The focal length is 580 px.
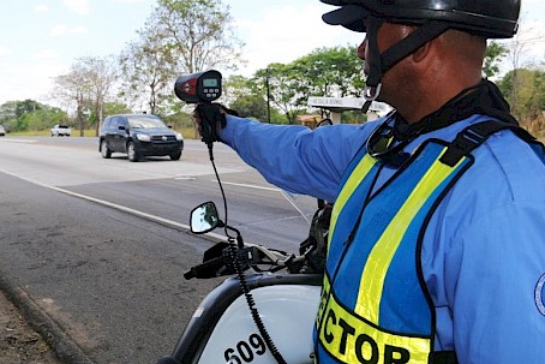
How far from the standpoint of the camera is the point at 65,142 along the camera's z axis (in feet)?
127

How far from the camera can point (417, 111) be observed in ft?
4.50

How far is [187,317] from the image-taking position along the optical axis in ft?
14.5

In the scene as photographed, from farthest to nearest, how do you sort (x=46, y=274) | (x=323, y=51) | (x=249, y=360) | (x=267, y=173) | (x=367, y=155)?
(x=323, y=51) > (x=46, y=274) > (x=267, y=173) > (x=249, y=360) > (x=367, y=155)

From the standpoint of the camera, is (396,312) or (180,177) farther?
(180,177)

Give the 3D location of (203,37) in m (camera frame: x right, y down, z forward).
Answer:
(-5.63, -11.74, 46.86)

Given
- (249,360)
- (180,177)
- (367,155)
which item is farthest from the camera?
(180,177)

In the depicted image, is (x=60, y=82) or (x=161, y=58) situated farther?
(x=60, y=82)

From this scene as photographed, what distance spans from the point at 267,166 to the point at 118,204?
323 inches

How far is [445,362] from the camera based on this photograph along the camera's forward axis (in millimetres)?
1130

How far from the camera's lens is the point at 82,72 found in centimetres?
6606

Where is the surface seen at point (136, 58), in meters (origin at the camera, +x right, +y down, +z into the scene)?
(-12.10, -10.98, 50.81)

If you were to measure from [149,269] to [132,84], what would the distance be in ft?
167

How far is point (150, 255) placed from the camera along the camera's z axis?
6.38m

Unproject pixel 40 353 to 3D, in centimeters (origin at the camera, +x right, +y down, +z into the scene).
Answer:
(-153, 113, 374)

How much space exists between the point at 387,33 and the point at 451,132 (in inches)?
11.3

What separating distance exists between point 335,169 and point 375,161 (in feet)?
1.97

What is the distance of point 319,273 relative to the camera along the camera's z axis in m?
2.06

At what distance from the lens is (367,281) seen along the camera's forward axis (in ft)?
3.92

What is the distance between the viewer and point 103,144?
71.5 ft

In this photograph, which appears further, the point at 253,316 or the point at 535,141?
the point at 253,316

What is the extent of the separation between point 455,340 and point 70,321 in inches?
150

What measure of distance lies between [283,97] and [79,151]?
25.4 meters
